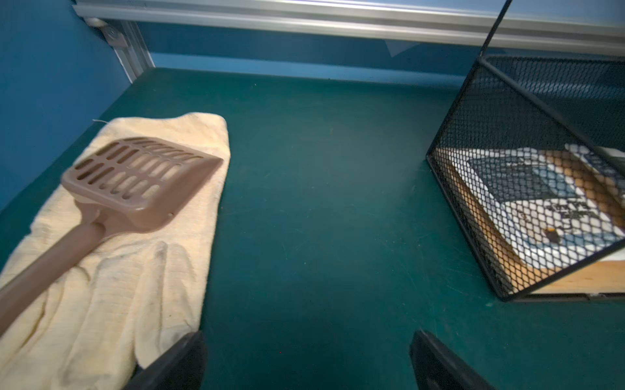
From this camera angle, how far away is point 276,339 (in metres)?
0.136

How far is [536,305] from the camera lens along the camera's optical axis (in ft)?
0.505

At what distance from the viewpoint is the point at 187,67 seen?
0.350m

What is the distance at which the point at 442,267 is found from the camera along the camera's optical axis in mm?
168

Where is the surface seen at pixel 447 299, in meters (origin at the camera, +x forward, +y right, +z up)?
(0.154, 0.098, -0.062)

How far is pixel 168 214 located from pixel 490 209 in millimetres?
260

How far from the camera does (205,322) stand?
140 mm

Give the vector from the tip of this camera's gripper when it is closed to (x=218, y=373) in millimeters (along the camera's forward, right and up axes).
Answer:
(30, -52, -39)

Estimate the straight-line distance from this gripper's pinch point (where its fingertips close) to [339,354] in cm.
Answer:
5.4

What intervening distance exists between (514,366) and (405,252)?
3.37 inches

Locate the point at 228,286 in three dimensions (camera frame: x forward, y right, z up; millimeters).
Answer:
(153, -56, -52)

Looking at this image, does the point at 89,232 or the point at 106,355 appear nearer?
the point at 106,355

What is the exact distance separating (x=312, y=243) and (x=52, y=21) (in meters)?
0.380

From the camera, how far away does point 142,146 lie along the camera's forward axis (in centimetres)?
20.1

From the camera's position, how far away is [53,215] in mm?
169

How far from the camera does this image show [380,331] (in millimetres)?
141

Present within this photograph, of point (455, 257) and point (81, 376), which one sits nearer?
point (81, 376)

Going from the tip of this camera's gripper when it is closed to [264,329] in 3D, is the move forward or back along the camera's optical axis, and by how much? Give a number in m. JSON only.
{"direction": "forward", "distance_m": 0.044}

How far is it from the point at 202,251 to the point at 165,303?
37 millimetres

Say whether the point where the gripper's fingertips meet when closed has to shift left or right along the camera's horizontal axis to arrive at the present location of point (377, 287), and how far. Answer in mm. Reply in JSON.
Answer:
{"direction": "right", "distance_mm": 49}

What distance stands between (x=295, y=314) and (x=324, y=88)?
29.0 cm

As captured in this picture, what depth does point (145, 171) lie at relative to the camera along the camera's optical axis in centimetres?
17.7

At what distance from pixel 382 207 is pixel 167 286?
0.177 m

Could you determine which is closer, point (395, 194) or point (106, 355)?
point (106, 355)

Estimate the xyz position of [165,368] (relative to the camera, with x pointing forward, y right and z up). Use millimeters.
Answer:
(70, -46, -49)

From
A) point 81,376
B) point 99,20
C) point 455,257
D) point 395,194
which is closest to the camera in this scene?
point 81,376

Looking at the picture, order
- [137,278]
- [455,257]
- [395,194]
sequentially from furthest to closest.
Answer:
1. [395,194]
2. [455,257]
3. [137,278]
